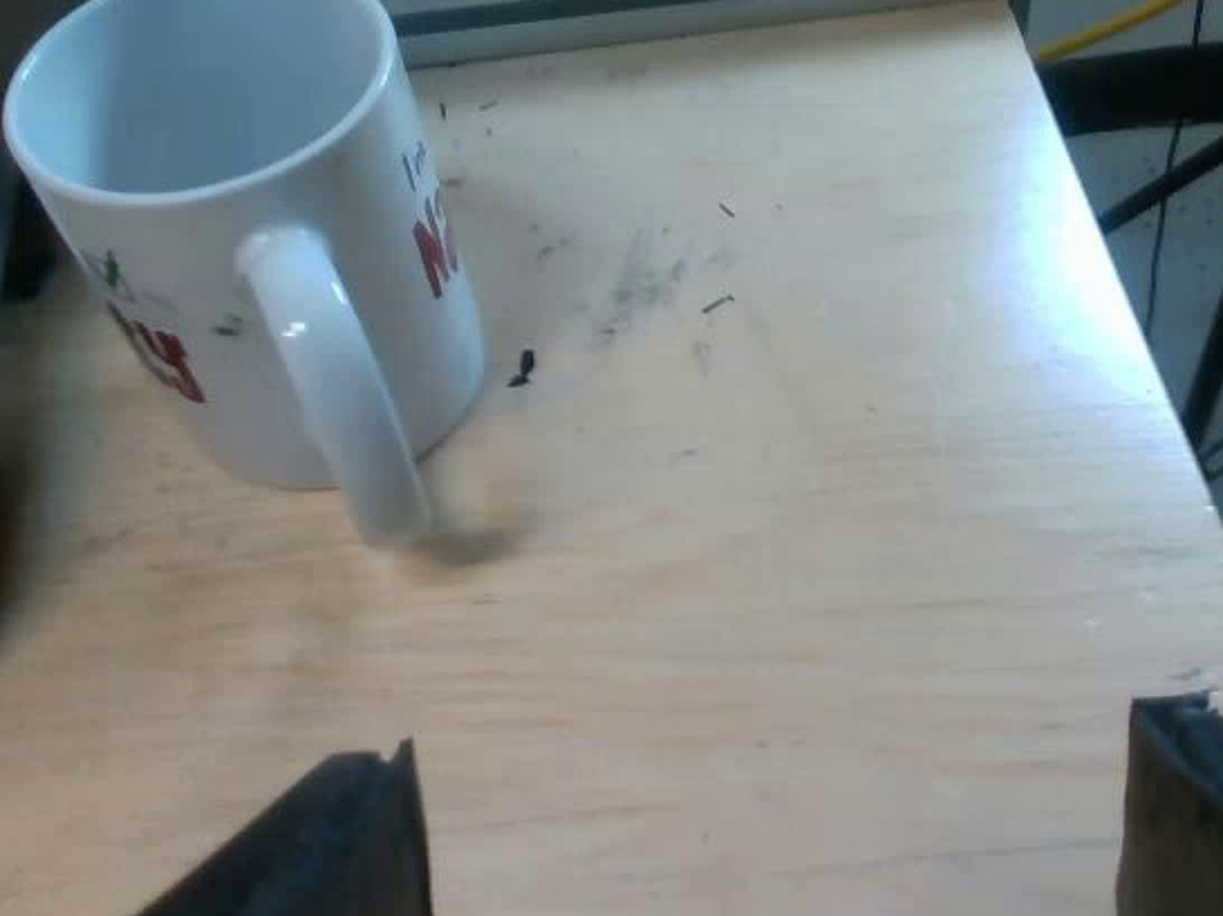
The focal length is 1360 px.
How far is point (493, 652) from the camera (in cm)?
31.7
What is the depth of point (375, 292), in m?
0.31
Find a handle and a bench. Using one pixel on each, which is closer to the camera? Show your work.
Handle: at (337, 397), depth ≈ 27.1 cm
Bench: at (852, 543), depth ≈ 33.0 cm
Comparison: 27.1 < 33.0
Closer: handle
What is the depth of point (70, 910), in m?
0.29
